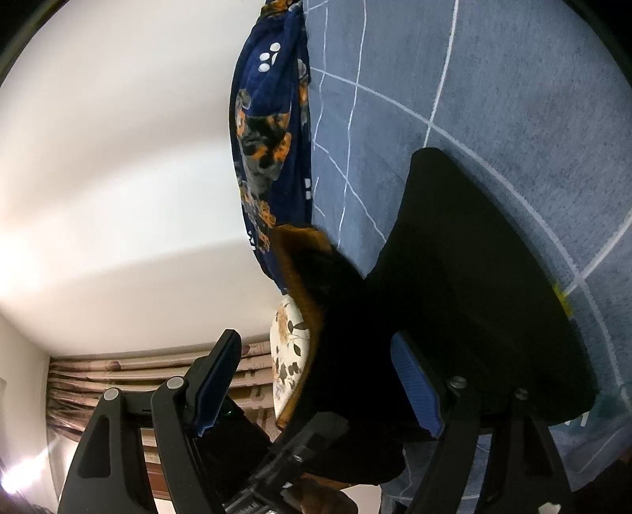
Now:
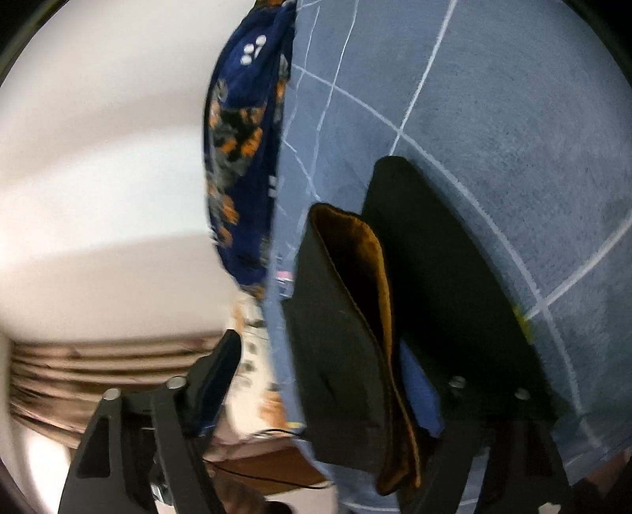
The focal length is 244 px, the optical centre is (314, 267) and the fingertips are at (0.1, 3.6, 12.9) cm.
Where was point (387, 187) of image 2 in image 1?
[424, 178]
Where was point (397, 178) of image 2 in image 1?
[433, 169]
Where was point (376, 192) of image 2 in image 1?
[414, 184]
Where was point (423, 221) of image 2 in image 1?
[463, 207]
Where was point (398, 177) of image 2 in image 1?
[434, 168]
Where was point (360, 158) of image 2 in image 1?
[394, 153]
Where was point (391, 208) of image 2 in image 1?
[430, 198]
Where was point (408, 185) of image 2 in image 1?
[444, 175]
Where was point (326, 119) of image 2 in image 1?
[355, 118]
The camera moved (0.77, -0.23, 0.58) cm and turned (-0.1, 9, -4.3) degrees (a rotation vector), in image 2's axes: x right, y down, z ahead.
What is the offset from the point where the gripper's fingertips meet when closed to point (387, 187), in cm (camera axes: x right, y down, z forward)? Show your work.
Match in image 1: (424, 178)
Lens distortion: too large to triangulate
Depth by eye ≈ 12.7 cm
Right of the camera ≈ 4.1 cm
Down from the camera ≈ -4.5 cm
From the fingertips = (right, down, depth) - fingertips = (4.1, -4.5, 12.7) - (0.1, 3.6, 12.9) = (4.0, -8.1, -0.2) cm
Between the fingers? no
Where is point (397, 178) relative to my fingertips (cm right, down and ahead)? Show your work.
Match in image 1: (433, 169)
Lens distortion: too large to triangulate
Depth by eye ≈ 12.0 cm
Right of the camera ≈ 4.5 cm
Down from the camera ≈ -4.8 cm
From the fingertips = (right, down, depth) - fingertips = (4.5, -4.8, 12.0) - (0.1, 3.6, 12.9) = (4.4, -8.4, -0.9) cm
Between the fingers? no
